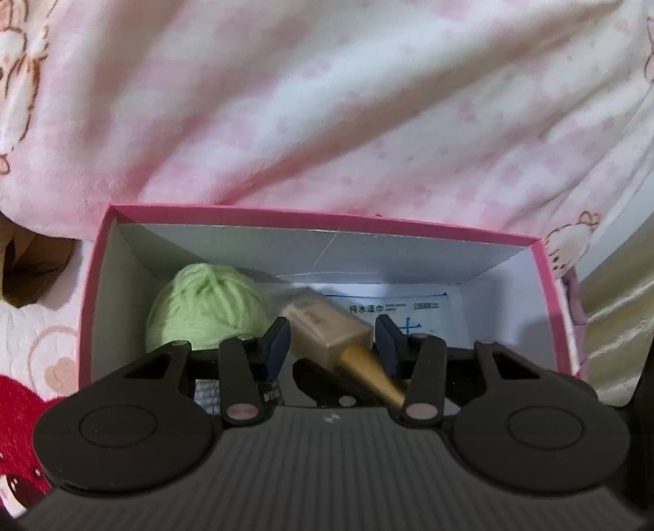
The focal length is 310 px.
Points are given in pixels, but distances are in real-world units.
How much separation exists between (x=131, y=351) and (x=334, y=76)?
0.179 metres

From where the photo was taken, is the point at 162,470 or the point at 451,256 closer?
the point at 162,470

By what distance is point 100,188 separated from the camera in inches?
5.01

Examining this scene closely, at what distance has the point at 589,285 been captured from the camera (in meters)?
0.546

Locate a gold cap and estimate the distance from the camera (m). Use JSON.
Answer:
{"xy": [327, 331], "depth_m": 0.148}

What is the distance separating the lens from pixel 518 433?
0.045 m

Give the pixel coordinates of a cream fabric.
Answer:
[613, 326]

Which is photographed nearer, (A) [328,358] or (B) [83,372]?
(B) [83,372]

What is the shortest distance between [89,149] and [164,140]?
0.042 m

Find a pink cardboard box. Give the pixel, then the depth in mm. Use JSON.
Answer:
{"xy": [315, 216], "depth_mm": 145}

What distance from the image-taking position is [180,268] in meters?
0.179

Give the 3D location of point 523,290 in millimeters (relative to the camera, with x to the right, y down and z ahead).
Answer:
(154, 29, 208)

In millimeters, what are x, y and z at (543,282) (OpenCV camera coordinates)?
(161, 22, 190)

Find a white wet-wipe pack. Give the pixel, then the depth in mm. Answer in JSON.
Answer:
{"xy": [413, 314], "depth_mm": 239}

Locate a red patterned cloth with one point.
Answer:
(21, 412)

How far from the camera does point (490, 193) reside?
193 mm

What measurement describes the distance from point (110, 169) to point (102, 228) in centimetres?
3.7

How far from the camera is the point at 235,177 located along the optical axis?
0.153 m

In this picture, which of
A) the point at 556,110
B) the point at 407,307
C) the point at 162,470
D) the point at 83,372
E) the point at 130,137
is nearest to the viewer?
the point at 162,470

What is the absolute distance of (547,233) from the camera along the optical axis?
0.227 metres

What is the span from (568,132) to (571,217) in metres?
0.096

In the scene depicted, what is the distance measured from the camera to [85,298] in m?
0.096

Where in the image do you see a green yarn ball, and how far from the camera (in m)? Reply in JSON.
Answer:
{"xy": [204, 310], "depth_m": 0.145}
